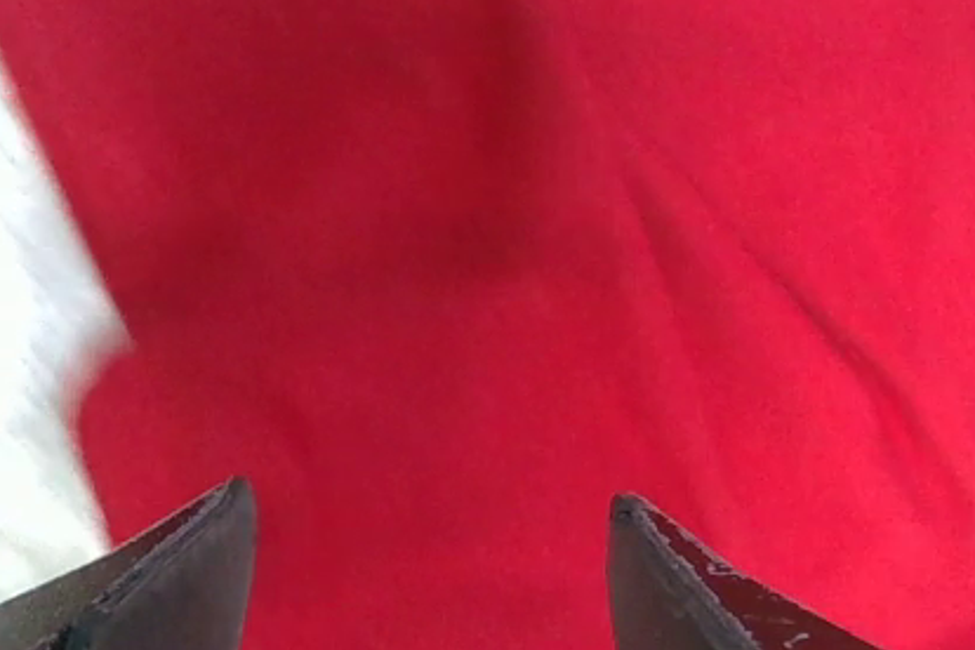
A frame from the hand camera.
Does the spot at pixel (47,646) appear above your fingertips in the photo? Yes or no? No
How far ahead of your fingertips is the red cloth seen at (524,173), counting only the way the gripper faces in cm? Approximately 11.1 centimeters
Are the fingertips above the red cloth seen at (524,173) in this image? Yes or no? No
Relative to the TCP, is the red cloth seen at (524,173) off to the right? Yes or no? Yes
